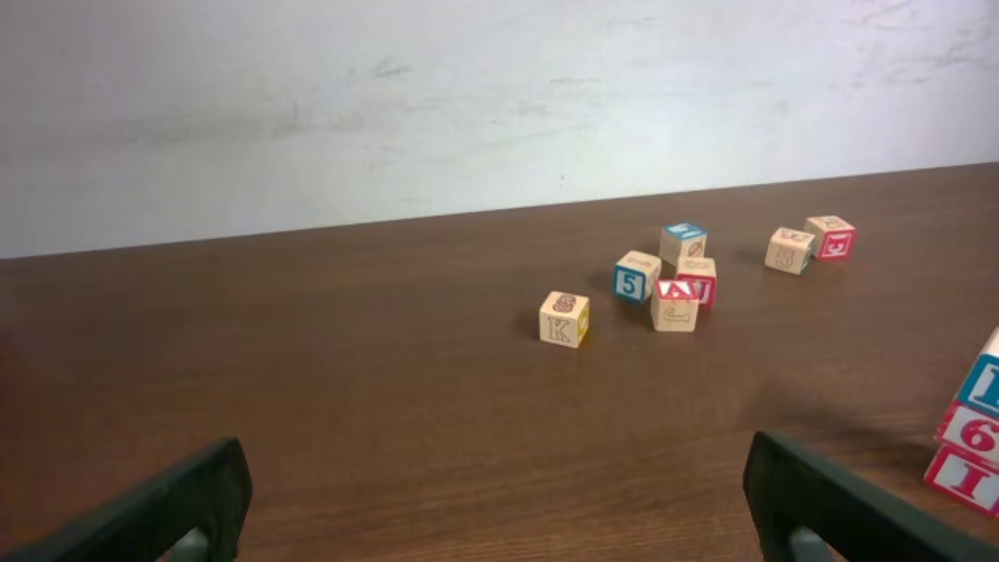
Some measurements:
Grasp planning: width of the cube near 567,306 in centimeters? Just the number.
3.5

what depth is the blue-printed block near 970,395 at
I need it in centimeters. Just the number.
23.6

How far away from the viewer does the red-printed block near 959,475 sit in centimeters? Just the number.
25.6

